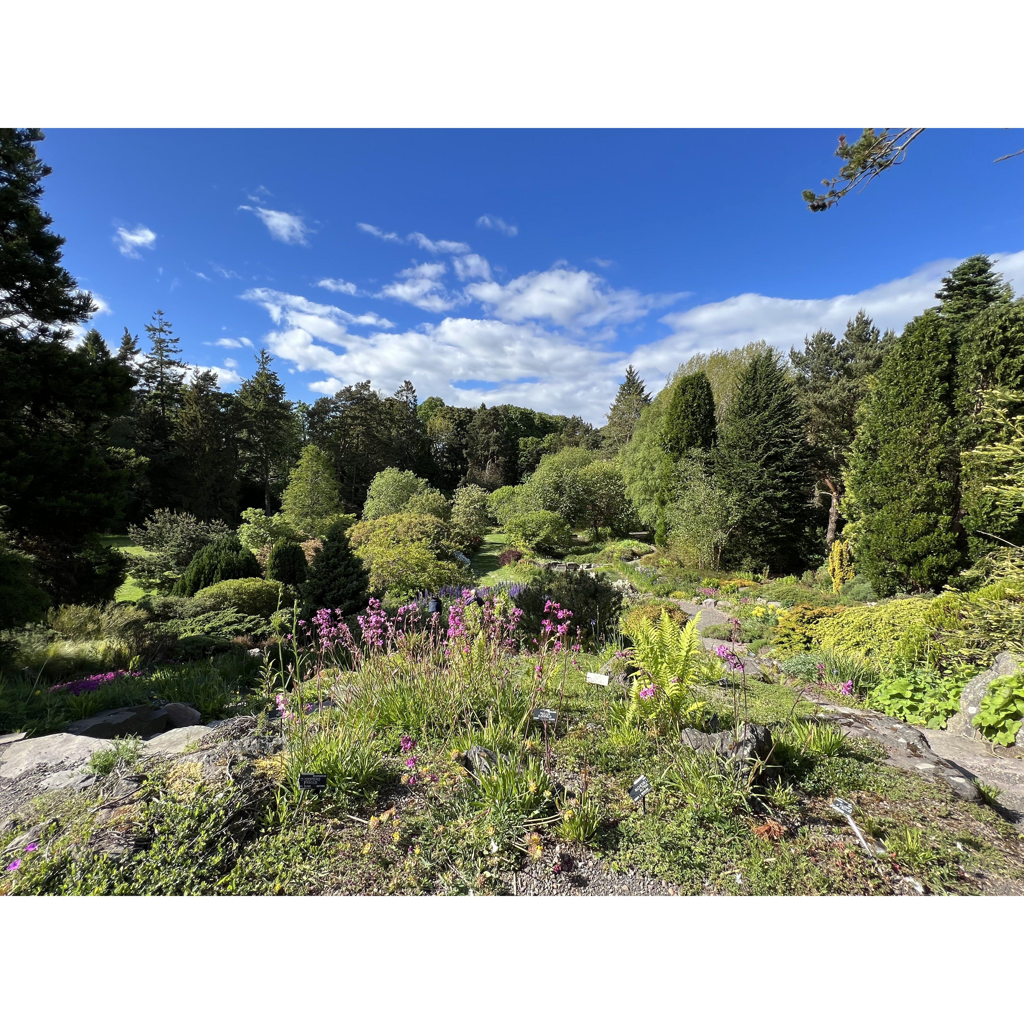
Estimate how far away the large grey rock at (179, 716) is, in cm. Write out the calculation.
Opposite edges: (166, 716), (201, 714)
Physical size ~ 25.7 cm
Size in pixels = sqrt((201 - 166)**2 + (716 - 714)**2) = 35 px
Focal length ~ 420 px
Distance from the camera = focal length * physical size / size in pixels = 420 * 25.7 / 35 = 308.4 cm
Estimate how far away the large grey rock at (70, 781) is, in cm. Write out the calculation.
Opposite edges: (40, 781), (94, 781)
Physical size ~ 26.7 cm
Size in pixels = 94 - 40 = 54 px
Distance from the camera = focal length * physical size / size in pixels = 420 * 26.7 / 54 = 207.7 cm
